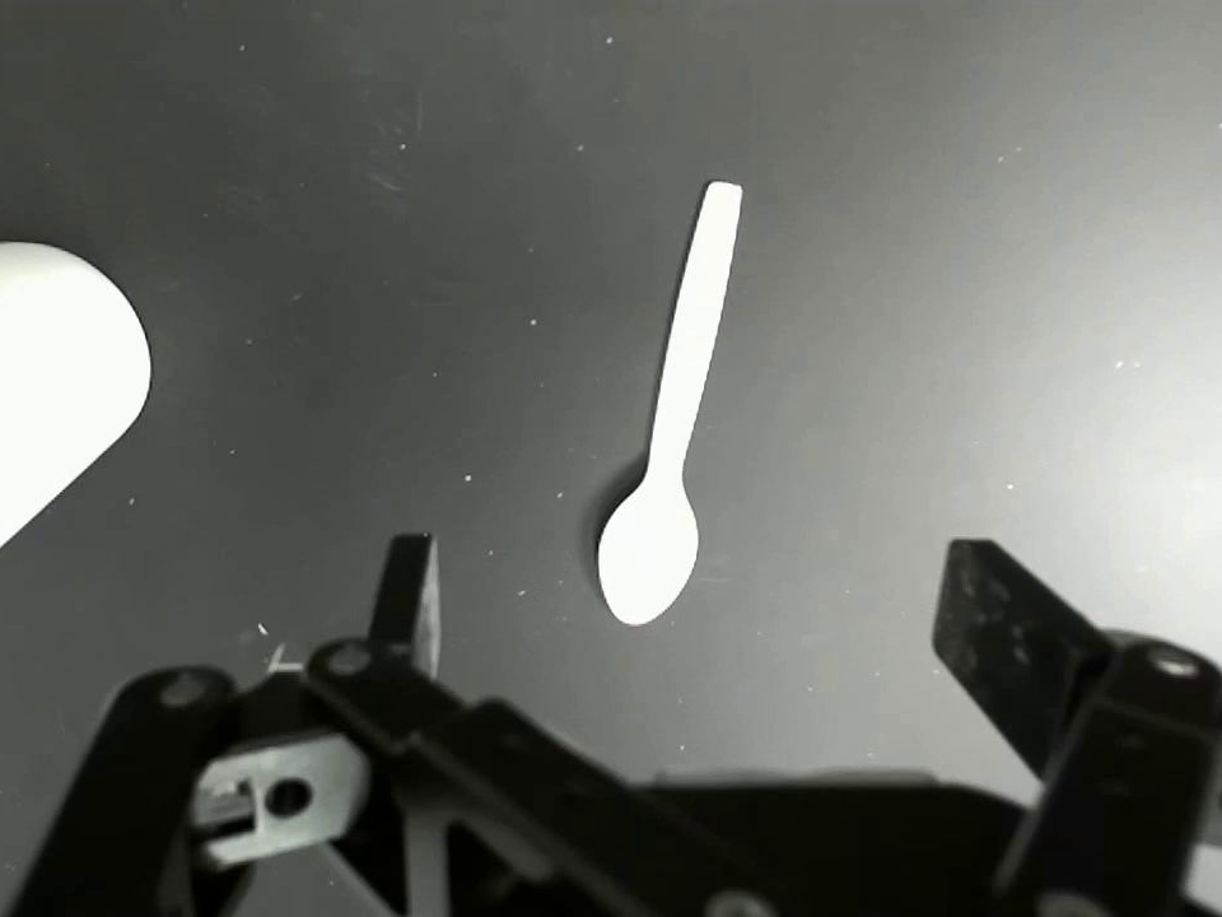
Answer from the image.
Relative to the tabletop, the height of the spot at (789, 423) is 0.000 m.
